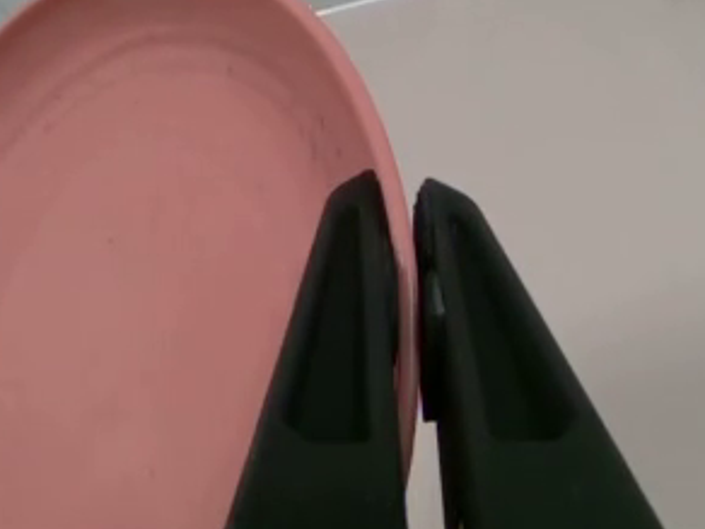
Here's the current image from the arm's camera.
Tell me the distance from the viewpoint to the pink plate at <61, 322>. Report lengths in centimeters. A rough figure will do. Tell me briefly.
17 cm.
Does point <691, 68> lie farther from the camera than point <143, 134>? Answer yes or no.
Yes.
Is point <491, 134> nearer than 67 cm to the camera or not? Answer yes or no.
Yes.
Is point <213, 375> more distant from the camera than 40 cm? Answer yes or no.
No.
